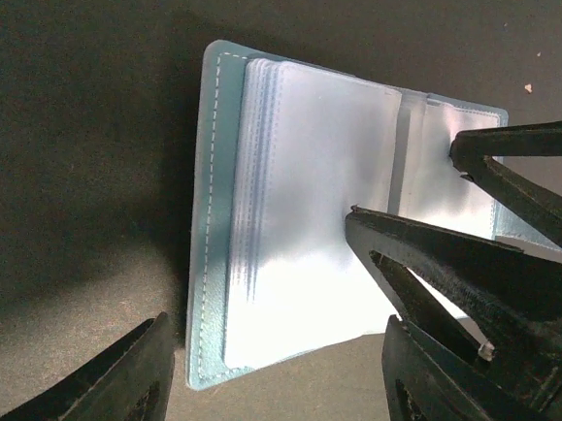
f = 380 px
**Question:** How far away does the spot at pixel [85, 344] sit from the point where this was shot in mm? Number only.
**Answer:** 115

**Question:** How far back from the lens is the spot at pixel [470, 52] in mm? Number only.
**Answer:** 171

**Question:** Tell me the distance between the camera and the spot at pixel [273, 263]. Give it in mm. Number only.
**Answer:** 127

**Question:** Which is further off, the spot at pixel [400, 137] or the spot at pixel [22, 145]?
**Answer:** spot at pixel [400, 137]

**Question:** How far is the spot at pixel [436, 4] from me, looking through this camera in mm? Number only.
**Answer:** 156

